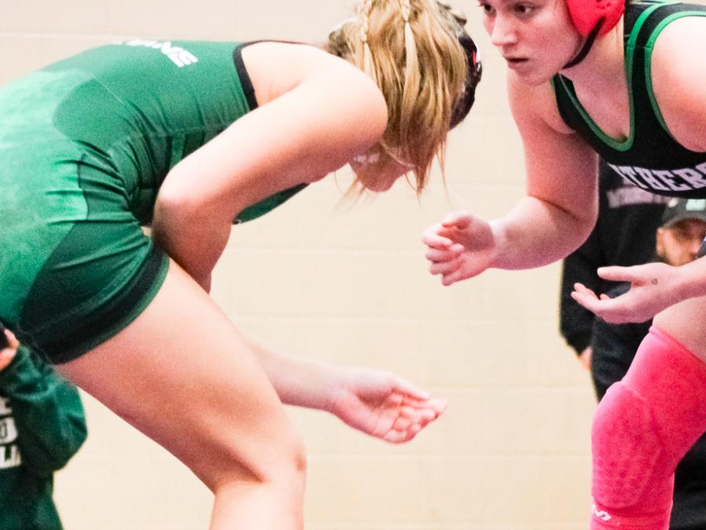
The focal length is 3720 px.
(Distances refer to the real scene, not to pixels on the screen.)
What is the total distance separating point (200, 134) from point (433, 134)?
314 millimetres

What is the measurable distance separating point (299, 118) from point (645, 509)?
1537 millimetres

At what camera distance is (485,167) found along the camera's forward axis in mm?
14386

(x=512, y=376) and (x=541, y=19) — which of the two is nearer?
(x=541, y=19)

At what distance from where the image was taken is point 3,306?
167 inches

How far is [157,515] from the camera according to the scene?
45.3 ft

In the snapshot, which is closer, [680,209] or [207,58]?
[207,58]

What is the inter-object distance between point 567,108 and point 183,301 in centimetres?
138

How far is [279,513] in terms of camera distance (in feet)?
14.2

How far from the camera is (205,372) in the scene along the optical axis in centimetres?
426

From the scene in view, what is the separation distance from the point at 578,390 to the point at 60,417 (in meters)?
3.94

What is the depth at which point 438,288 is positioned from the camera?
14411 millimetres

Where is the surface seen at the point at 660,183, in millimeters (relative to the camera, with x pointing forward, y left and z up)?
(5590, -463, 122)

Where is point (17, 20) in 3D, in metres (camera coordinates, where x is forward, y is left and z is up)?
(13.73, 1.23, 0.90)

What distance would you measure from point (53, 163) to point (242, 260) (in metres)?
9.69

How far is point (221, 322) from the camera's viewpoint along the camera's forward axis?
14.4 feet

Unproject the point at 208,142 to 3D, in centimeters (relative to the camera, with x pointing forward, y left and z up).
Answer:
(450, 17, 15)

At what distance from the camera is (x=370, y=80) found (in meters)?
4.51

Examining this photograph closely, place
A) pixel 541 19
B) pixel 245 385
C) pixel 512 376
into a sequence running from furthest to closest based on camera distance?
pixel 512 376 > pixel 541 19 > pixel 245 385

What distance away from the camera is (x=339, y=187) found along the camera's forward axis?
13378 mm

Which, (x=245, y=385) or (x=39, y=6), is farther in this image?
(x=39, y=6)

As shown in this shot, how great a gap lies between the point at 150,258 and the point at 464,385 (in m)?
9.96

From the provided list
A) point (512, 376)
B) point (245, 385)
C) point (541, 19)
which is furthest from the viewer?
point (512, 376)
